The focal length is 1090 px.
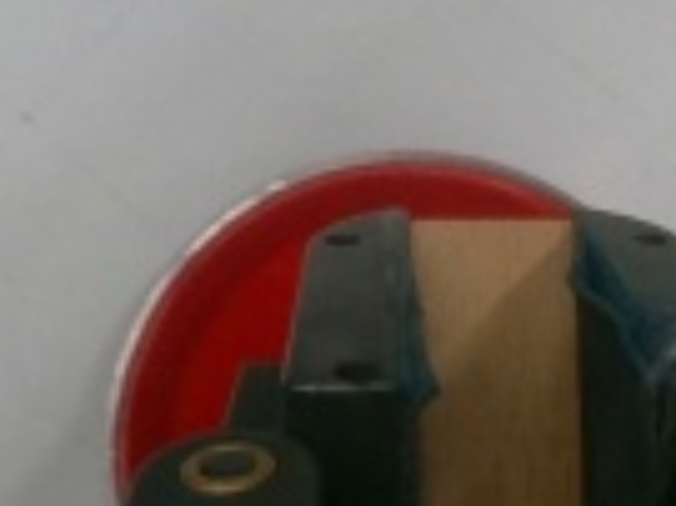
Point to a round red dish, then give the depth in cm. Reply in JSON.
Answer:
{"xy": [202, 363], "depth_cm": 14.8}

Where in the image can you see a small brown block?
(488,433)

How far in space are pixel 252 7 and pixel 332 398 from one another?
110 millimetres

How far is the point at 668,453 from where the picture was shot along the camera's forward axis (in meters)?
0.08

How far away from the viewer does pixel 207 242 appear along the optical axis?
150mm

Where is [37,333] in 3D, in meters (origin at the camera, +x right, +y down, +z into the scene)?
(-0.044, 0.012, 0.166)

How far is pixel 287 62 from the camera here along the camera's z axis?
17.3cm

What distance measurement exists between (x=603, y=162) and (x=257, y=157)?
0.171 feet

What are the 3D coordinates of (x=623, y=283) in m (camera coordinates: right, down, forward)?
(0.024, 0.003, 0.091)

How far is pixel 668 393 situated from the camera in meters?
0.08

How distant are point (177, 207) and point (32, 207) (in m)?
0.02

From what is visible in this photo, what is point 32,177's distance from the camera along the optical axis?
17.3cm

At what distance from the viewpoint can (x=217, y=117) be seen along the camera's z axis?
172 millimetres

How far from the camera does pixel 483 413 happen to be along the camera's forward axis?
9.8 centimetres

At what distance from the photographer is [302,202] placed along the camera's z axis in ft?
0.49

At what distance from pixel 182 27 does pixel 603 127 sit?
6.7 centimetres
